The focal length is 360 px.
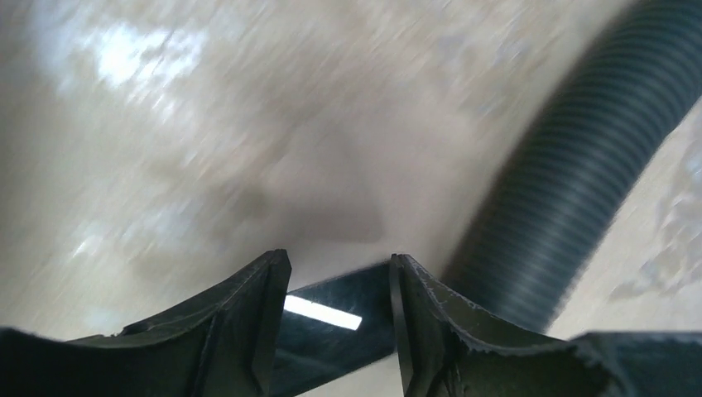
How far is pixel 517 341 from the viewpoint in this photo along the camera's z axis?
6.4cm

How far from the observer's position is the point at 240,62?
0.422 feet

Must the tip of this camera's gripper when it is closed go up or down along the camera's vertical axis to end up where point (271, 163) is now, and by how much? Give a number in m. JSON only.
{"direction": "up", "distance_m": 0.039}

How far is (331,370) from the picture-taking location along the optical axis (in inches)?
6.80

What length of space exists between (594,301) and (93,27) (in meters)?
0.284

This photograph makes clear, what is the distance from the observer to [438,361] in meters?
0.069

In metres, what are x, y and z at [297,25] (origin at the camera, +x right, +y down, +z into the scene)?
(-0.022, -0.065, 0.131)

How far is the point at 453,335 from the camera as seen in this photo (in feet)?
0.224

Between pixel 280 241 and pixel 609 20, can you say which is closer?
pixel 280 241

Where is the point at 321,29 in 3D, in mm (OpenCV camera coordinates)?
(-13, -65, 134)

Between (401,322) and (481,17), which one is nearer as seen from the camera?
(401,322)

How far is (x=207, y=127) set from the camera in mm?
130

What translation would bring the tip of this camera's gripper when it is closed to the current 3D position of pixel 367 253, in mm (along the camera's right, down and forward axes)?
(13, 0, 15)

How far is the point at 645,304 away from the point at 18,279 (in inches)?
13.27

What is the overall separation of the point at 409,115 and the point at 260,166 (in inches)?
2.61

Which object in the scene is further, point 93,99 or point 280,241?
point 280,241

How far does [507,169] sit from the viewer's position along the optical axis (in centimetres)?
17.6

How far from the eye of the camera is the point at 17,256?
122 millimetres

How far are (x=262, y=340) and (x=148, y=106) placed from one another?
0.290ft

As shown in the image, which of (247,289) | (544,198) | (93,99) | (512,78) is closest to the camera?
(247,289)

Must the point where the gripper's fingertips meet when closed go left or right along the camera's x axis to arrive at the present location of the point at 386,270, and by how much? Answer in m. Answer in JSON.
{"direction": "right", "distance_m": 0.022}

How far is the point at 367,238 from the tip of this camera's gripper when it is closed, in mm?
20

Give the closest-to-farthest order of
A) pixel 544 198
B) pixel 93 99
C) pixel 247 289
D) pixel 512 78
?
pixel 247 289 < pixel 93 99 < pixel 544 198 < pixel 512 78

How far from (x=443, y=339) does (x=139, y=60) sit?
0.417ft

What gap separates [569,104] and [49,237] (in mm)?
208

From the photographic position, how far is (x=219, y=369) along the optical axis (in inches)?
2.91

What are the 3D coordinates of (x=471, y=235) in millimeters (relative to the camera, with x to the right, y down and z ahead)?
(58, 17, 179)
